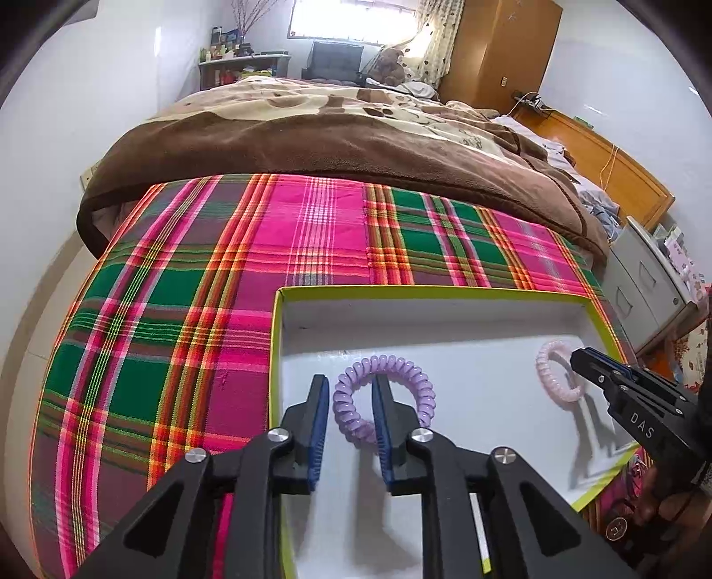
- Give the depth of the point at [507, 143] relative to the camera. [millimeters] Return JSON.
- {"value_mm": 914}
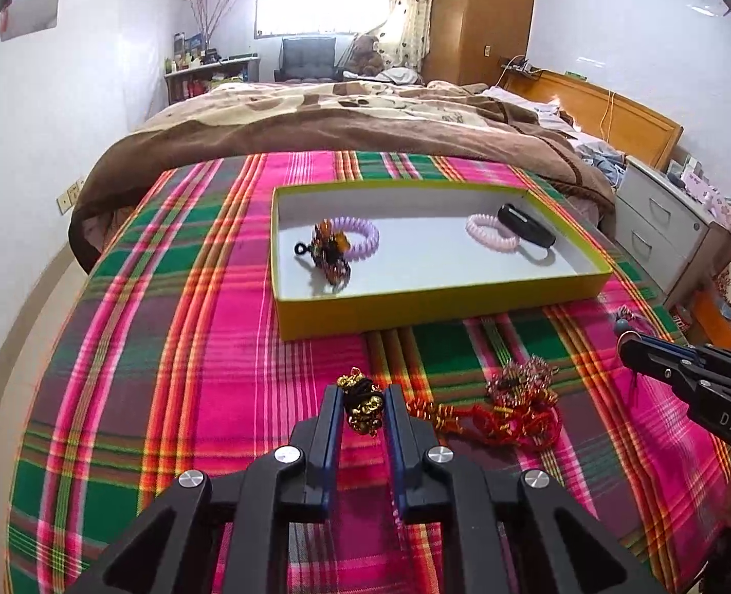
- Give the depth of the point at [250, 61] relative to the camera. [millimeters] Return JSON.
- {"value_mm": 1956}
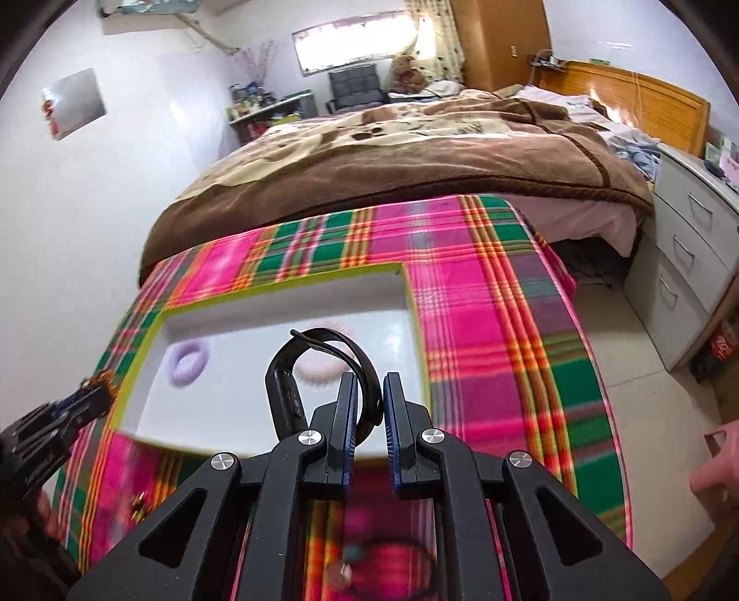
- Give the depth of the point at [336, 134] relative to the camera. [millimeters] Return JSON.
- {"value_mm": 947}
